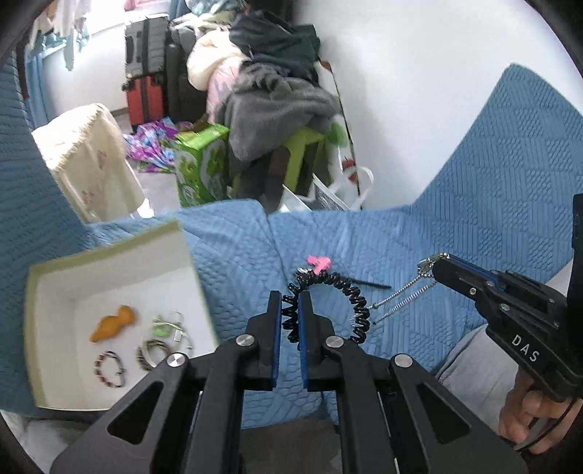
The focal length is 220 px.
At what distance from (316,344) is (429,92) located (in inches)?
26.34

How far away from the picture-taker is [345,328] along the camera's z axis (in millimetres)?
293

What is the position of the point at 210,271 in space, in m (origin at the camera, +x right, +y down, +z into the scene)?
(-0.113, 0.045, 0.308)

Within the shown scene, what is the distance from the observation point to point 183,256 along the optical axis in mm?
266

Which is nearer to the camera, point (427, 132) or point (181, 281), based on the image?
point (181, 281)

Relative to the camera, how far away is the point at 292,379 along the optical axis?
24.0 cm

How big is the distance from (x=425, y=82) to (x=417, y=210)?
372 mm

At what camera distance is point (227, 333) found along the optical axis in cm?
26.0

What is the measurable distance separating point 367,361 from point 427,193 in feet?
1.649

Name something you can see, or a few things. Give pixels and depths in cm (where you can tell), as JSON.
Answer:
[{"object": "black coiled bracelet", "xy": [349, 291]}, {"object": "green carton", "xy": [200, 171], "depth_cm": 66.1}, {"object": "blue quilted sofa", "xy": [455, 233], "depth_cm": 39.3}, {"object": "cream-covered box", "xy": [87, 160]}, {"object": "pink clip", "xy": [319, 263], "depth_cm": 34.2}, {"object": "open pale green box", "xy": [54, 265]}]

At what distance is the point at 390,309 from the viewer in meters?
0.328

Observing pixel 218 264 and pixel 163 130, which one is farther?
pixel 163 130

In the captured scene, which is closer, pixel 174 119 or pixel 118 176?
pixel 118 176

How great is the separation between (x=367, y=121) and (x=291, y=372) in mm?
772

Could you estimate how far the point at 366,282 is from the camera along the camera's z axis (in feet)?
1.143

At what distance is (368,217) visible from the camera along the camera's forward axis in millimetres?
457

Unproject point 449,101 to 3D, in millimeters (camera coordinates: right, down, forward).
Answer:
(408, -353, 373)

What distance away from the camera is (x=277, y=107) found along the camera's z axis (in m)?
0.531
